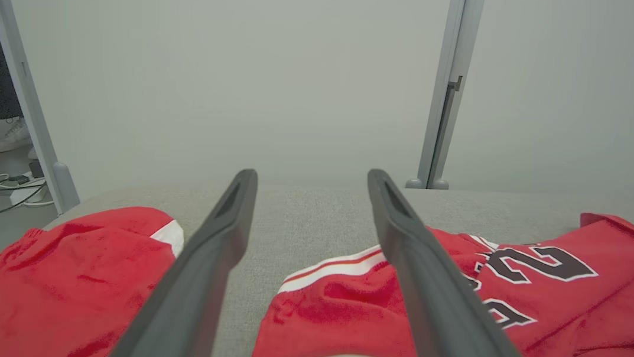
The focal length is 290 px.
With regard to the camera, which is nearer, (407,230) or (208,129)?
(407,230)

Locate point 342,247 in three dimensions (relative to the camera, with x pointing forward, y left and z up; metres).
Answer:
(0.321, -0.027, -0.075)

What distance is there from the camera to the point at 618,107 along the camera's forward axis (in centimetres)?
64.0

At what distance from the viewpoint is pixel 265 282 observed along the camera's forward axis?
27.6cm

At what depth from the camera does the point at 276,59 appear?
0.632m

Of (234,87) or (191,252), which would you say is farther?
(234,87)

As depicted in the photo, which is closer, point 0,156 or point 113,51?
point 113,51

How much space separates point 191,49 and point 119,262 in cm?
52.9

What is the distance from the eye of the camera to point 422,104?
2.181ft

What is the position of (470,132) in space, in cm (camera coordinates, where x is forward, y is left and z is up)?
(69.1, -37.4, 11.3)

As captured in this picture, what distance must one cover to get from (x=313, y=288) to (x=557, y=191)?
83.6 cm

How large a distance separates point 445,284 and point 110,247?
297 millimetres

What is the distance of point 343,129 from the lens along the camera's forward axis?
700 mm

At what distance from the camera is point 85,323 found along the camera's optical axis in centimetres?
18.7

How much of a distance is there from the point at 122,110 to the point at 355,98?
1.882ft

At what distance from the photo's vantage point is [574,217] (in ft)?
1.275

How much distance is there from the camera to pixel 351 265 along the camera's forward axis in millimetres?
250

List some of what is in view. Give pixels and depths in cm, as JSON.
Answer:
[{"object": "jersey", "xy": [581, 296], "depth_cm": 21.6}]
